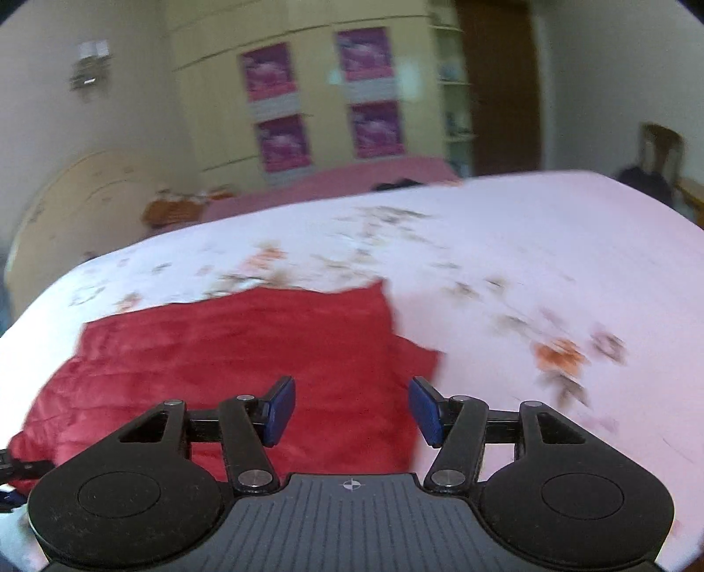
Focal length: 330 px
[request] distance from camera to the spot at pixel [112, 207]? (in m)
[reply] Roughly 1.369 metres
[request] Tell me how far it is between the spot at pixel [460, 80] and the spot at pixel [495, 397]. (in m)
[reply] Roughly 2.967 metres
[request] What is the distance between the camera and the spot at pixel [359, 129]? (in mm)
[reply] Roughly 2247 millimetres
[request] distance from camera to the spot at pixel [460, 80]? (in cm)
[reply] Roughly 226.3 centimetres
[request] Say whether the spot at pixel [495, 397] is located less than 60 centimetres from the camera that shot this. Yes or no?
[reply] Yes
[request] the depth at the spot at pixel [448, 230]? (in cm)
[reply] Roughly 53.1 centimetres
